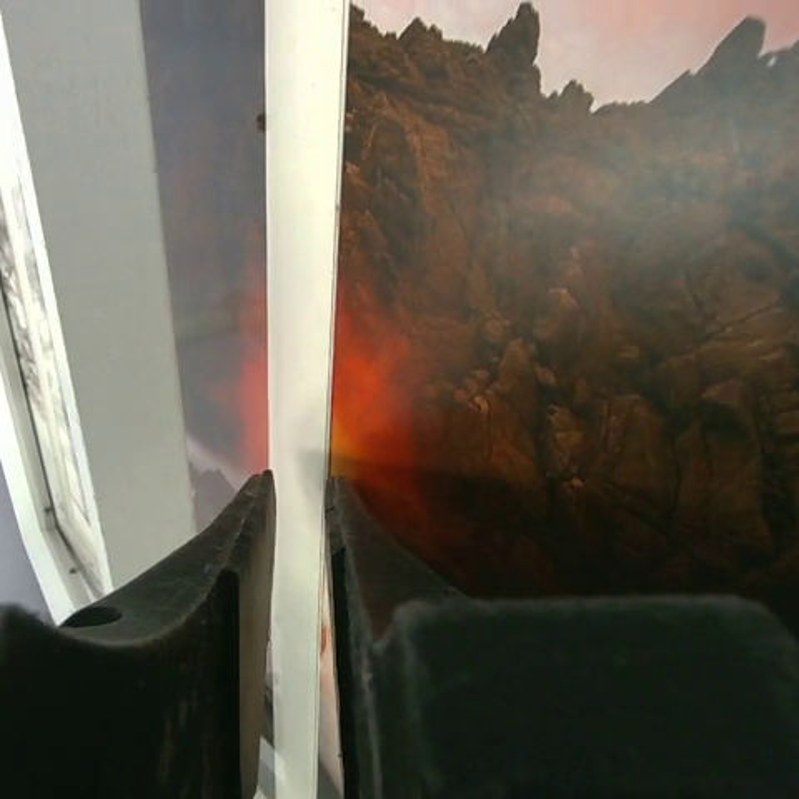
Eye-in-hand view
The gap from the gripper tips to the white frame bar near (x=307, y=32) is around 9 cm.
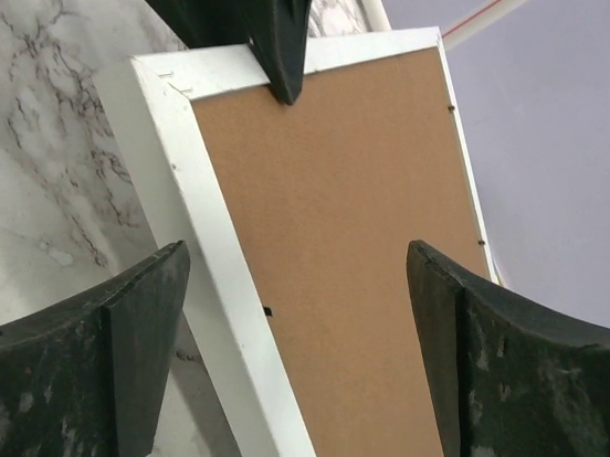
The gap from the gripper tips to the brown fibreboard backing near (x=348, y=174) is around 10 cm.
